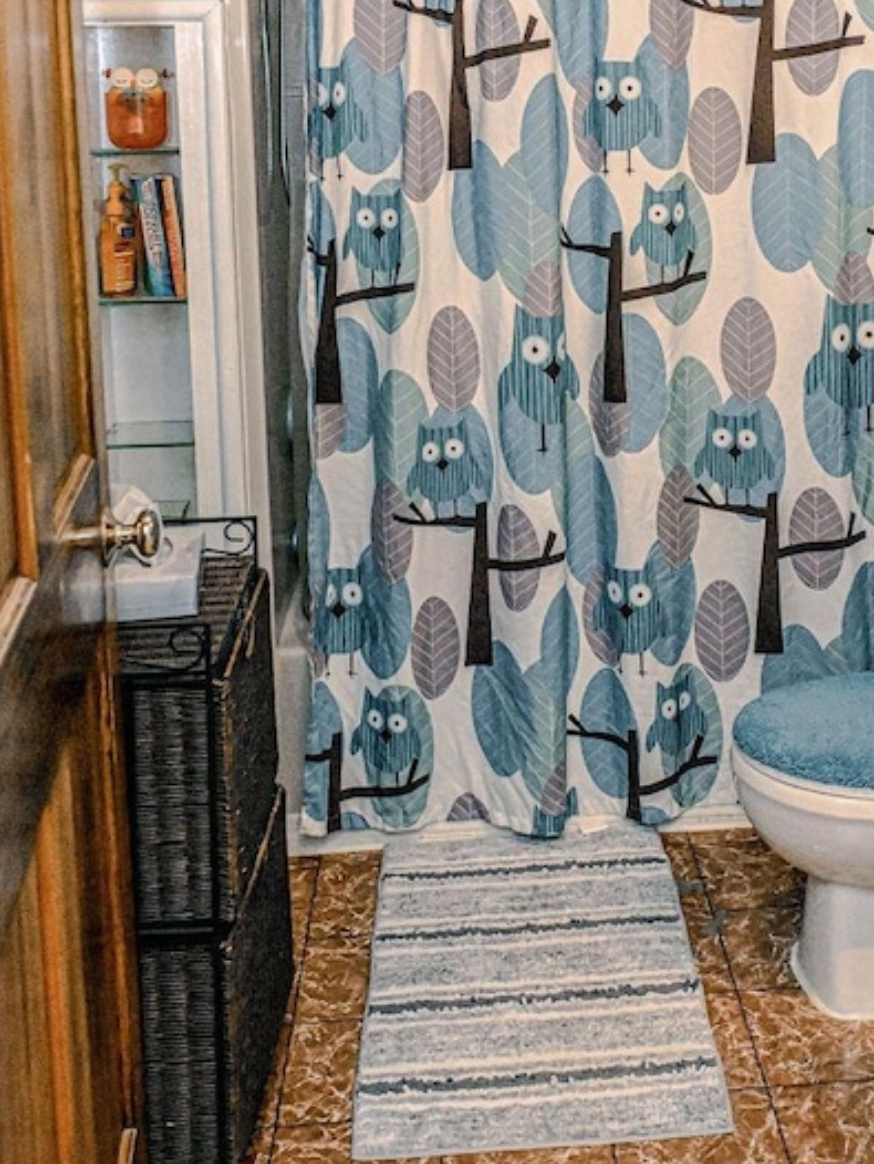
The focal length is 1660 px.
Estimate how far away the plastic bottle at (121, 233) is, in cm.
288.5
